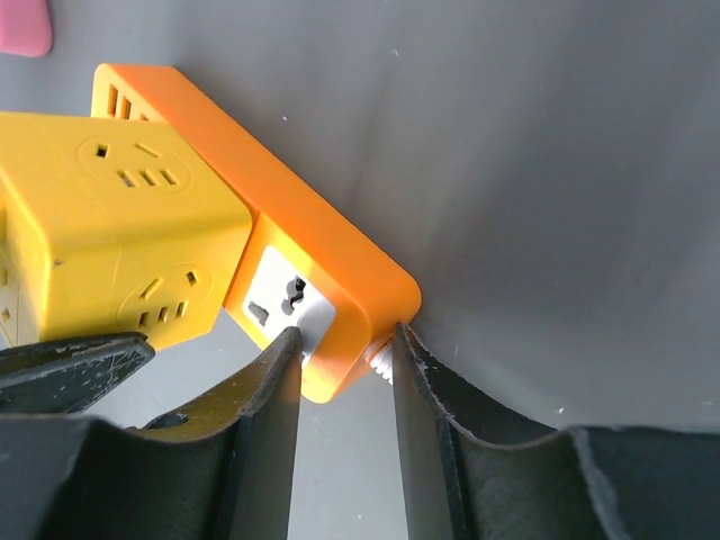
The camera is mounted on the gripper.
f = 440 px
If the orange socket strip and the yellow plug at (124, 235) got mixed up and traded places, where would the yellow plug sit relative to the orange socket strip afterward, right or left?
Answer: right
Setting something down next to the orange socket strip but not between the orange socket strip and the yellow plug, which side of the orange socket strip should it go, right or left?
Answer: right
